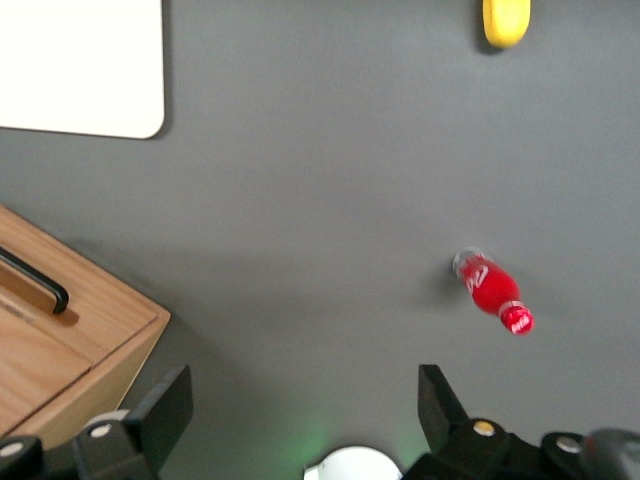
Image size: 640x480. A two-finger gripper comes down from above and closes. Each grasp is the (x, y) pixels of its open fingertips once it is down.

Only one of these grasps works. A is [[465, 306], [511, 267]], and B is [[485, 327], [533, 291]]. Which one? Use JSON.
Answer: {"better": "B", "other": "misses"}

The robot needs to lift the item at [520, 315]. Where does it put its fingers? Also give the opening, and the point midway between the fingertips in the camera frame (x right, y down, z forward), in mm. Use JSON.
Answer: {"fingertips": [[480, 330], [530, 280]], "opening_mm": 73, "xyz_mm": [188, 69, 401]}

